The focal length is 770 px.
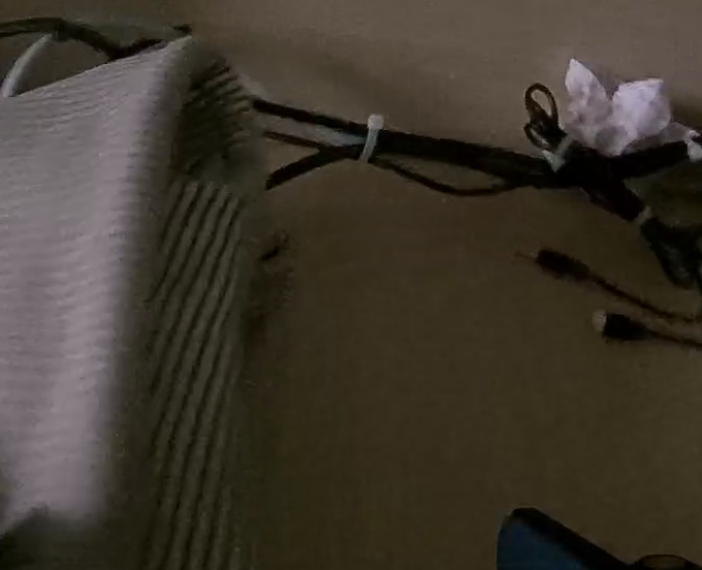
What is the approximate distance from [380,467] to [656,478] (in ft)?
0.307

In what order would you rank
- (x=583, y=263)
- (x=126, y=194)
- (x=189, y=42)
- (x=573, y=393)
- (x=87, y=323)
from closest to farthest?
(x=87, y=323) → (x=126, y=194) → (x=189, y=42) → (x=573, y=393) → (x=583, y=263)

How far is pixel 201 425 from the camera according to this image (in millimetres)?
158

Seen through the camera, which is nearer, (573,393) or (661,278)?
(573,393)

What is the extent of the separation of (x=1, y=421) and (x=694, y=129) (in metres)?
0.347

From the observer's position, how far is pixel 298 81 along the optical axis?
1.185 feet

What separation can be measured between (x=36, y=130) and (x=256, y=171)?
0.067m

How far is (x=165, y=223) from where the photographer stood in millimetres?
181

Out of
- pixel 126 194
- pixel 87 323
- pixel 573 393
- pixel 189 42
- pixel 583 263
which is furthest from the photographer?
pixel 583 263

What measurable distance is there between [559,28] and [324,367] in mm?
200

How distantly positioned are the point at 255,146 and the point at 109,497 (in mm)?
136

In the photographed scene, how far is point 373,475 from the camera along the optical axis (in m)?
0.227

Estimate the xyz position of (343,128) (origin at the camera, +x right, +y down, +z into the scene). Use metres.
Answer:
(-0.003, -0.068, 0.329)

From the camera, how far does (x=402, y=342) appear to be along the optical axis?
276mm

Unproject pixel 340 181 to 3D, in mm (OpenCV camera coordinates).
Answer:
(-5, -47, 350)

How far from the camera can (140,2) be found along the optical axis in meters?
0.338

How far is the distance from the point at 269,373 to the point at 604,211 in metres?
0.190

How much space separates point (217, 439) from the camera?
0.523 feet

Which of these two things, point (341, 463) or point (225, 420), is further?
point (341, 463)

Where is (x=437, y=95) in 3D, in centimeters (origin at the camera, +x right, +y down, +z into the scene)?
(4.3, -9.1, 36.3)

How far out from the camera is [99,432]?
0.137 m

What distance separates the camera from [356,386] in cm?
25.6
